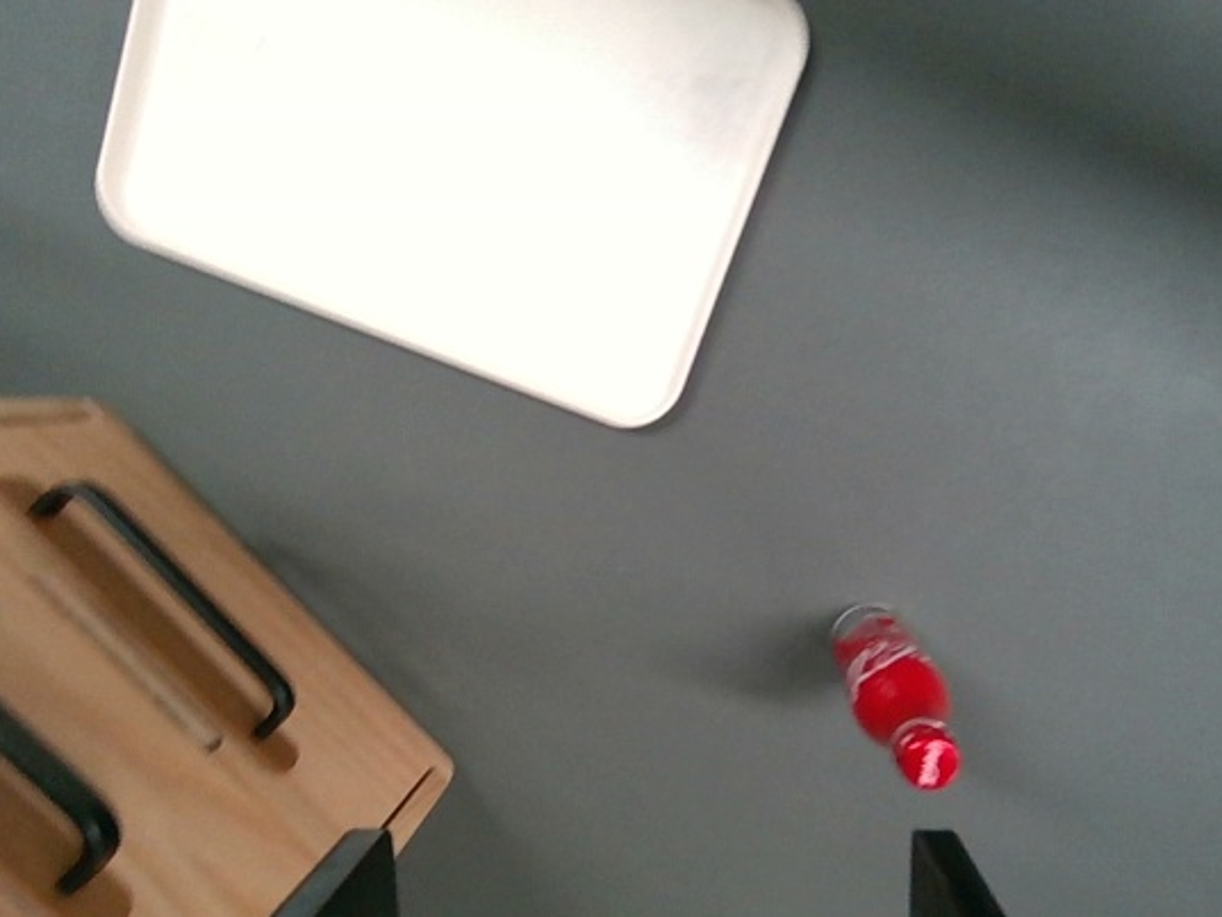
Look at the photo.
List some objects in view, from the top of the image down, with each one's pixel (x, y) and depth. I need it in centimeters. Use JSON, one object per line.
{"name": "white tray", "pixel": [547, 199], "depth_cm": 53.8}
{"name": "red soda bottle", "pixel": [895, 690], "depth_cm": 46.0}

